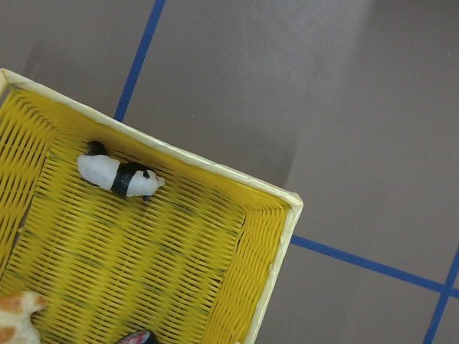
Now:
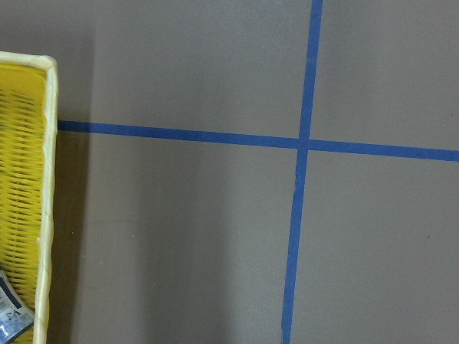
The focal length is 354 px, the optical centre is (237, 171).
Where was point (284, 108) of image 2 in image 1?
[439, 257]
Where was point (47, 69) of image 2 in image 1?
[294, 205]
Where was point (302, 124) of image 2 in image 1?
[450, 273]
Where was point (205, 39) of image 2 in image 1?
[390, 182]
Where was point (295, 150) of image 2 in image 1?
[438, 293]
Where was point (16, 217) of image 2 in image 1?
[184, 298]
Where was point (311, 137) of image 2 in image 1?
[455, 286]
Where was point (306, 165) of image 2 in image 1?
[444, 308]
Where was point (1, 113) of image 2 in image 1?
[196, 201]
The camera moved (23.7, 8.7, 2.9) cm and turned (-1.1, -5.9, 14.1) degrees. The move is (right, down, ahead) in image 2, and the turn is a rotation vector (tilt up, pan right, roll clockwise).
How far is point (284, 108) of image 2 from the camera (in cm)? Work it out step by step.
Same point in image 1: (439, 257)
Lens distortion: small
Corrected for the turn = (439, 257) rotated by (1.1, 5.9, -14.1) degrees = (505, 196)
Disparity in x = 505 - 284 = 221 px
Pixels from centre = 505 - 237 = 268 px
Depth = (focal length * move right - pixels from centre * move ahead) / disparity = (354 * 23.7 - 268 * 2.9) / 221 = (8389.8 - 777.2) / 221 = 7612.6 / 221 = 34.4 cm
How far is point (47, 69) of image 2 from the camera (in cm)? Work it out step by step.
Same point in image 1: (294, 205)
Lens distortion: small
Corrected for the turn = (294, 205) rotated by (1.1, 5.9, -14.1) degrees = (338, 179)
Disparity in x = 338 - 47 = 291 px
Pixels from centre = 338 - 237 = 101 px
Depth = (focal length * move right - pixels from centre * move ahead) / disparity = (354 * 23.7 - 101 * 2.9) / 291 = (8389.8 - 292.9) / 291 = 8096.9 / 291 = 27.8 cm
